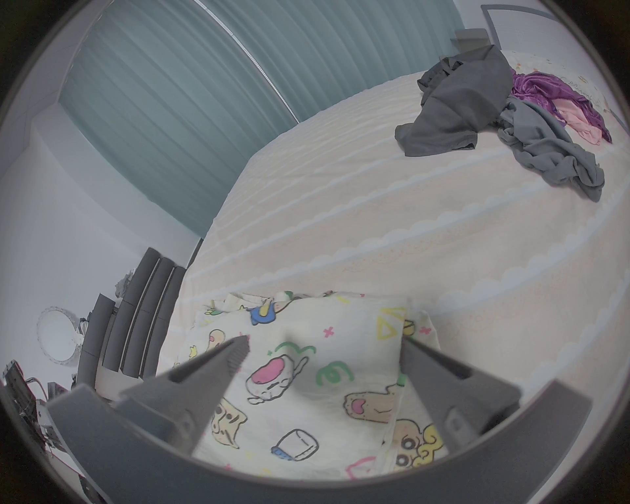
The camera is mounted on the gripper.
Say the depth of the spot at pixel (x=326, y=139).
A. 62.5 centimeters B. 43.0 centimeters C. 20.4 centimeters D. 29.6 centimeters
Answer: B.
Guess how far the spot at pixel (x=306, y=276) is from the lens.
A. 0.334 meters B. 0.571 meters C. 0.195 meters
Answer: C.
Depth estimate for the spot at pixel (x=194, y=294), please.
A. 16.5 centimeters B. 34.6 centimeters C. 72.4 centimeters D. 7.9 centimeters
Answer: B.
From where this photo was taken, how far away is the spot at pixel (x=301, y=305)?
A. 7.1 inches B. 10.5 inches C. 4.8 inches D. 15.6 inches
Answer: C.
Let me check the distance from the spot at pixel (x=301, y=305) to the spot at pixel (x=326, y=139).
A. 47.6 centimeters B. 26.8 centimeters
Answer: A.
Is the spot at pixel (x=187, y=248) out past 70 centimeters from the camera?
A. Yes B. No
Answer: A.
